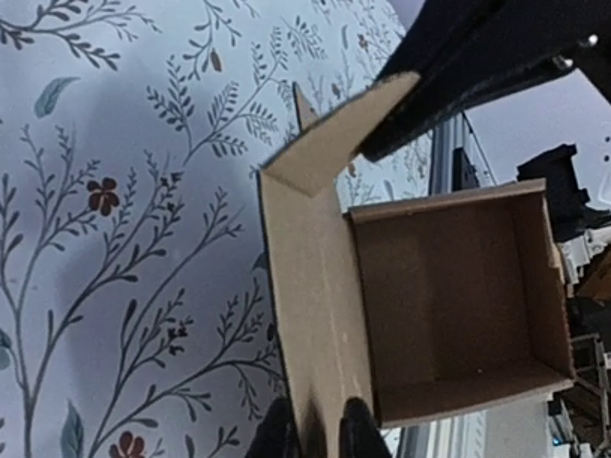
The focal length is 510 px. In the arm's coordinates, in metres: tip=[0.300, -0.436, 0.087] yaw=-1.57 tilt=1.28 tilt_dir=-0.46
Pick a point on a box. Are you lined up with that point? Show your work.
Box: pixel (419, 307)
Spot straight below the gripper: (85, 414)
Gap right in the picture ≈ 0.175 m
Gap up in the picture ≈ 0.077 m
Picture right, in the arm's axes = (cos(yaw), sin(yaw)) = (cos(-1.57), sin(-1.57)) = (0.001, -1.000)
Picture up, in the arm's axes = (-sin(yaw), cos(yaw)) = (1.000, 0.001)
Move = gap right · picture right + gap up · picture up = 0.175 · (0.001, -1.000) + 0.077 · (1.000, 0.001) = (0.077, -0.175) m
Target = tip + move = (0.300, -0.436) + (0.077, -0.175) = (0.377, -0.611) m
Distance to move = √(0.077² + (-0.175)²) = 0.191 m
Lined up (within 0.02 m)? 0.191 ≥ 0.02, so no
